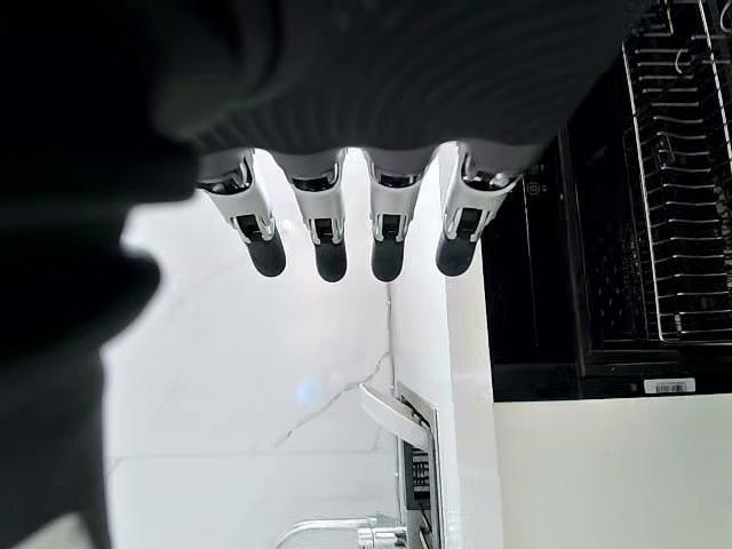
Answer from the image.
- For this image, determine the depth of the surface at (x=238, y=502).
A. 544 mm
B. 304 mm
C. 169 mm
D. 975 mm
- A
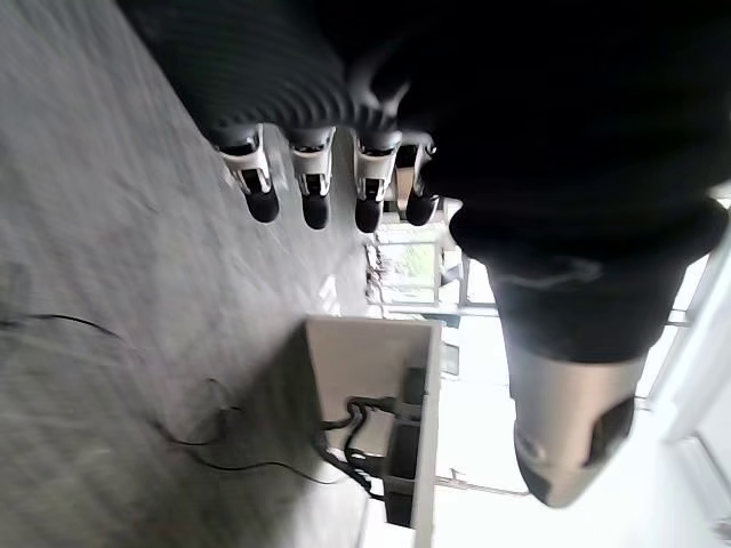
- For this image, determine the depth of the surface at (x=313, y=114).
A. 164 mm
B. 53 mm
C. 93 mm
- C
